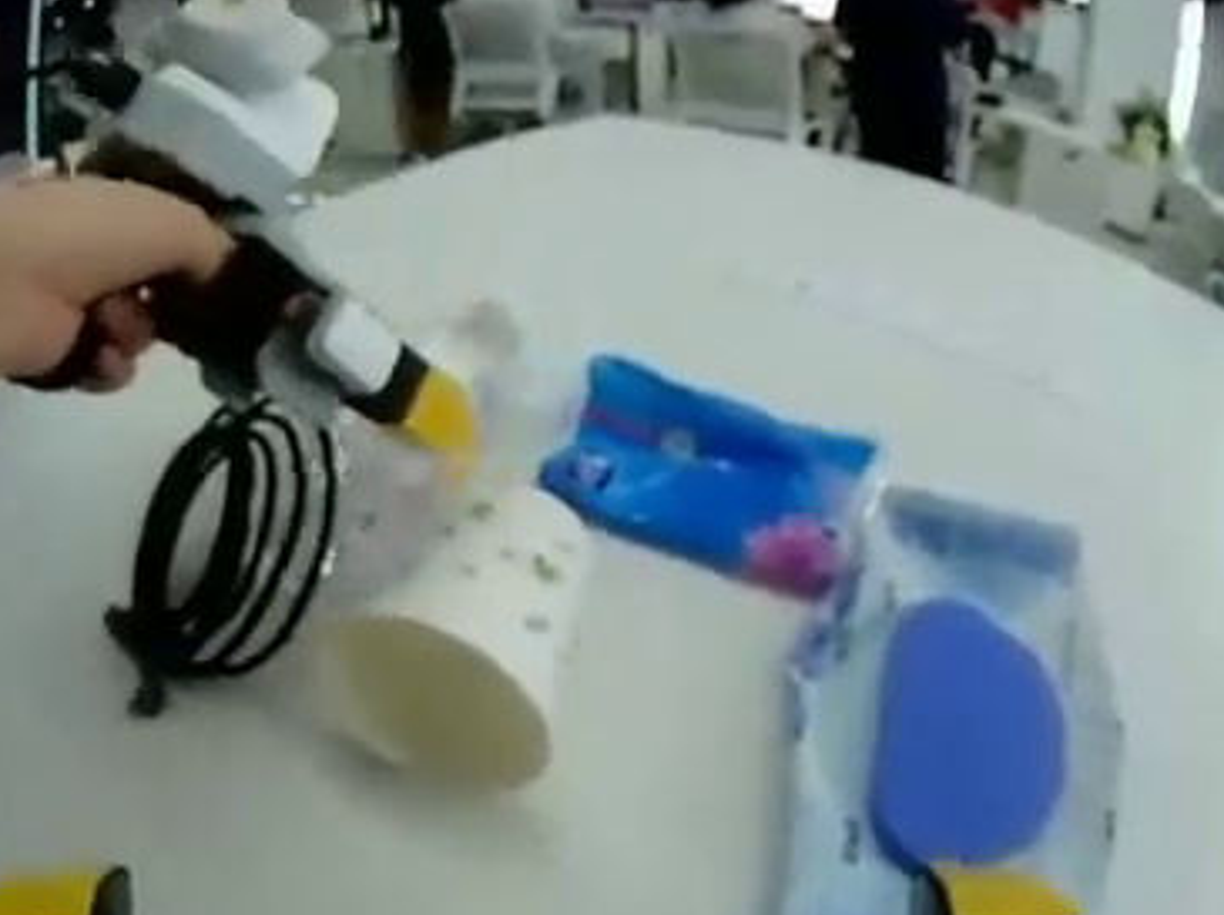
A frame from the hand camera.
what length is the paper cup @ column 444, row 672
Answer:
0.085m.
